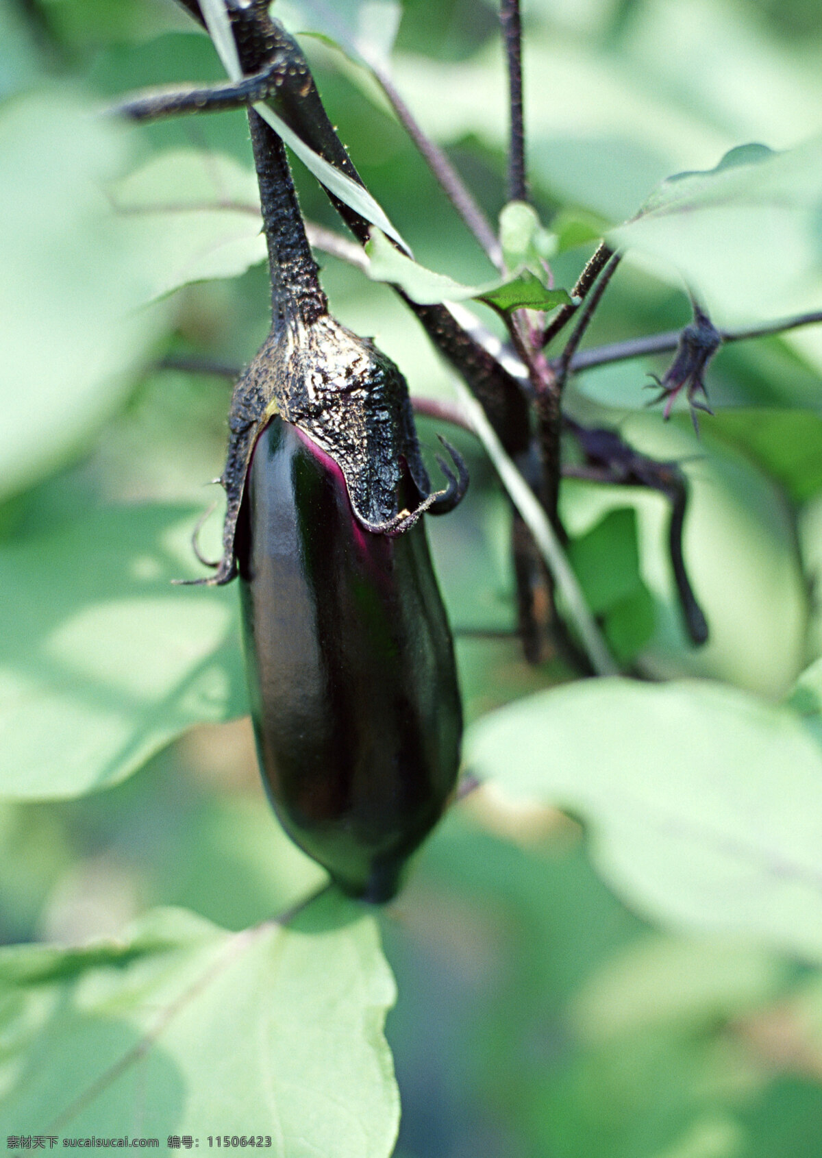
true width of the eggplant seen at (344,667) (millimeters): 53
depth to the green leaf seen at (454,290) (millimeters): 297
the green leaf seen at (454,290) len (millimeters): 44
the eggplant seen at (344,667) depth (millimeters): 343
